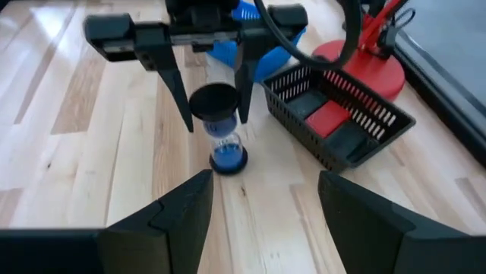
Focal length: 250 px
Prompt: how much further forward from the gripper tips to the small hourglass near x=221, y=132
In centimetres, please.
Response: The forward offset of the small hourglass near x=221, y=132 from the gripper's fingertips along the gripper's pointing direction is 12.2 centimetres.

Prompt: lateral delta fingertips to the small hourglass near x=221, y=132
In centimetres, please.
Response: For the fingers to line up with the small hourglass near x=221, y=132, the hand should shift 3.1 centimetres to the left.

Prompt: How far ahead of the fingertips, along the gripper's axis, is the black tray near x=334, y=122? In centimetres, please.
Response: Counting only the direction the gripper points, the black tray near x=334, y=122 is ahead of the jaw tips by 21.1 centimetres.

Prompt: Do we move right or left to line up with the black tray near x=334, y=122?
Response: Measured against the claw, the black tray near x=334, y=122 lies right.

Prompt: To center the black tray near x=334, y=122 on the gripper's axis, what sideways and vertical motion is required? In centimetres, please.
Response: The alignment correction needed for the black tray near x=334, y=122 in the gripper's frame is 10.7 centimetres to the right and 3.8 centimetres down.

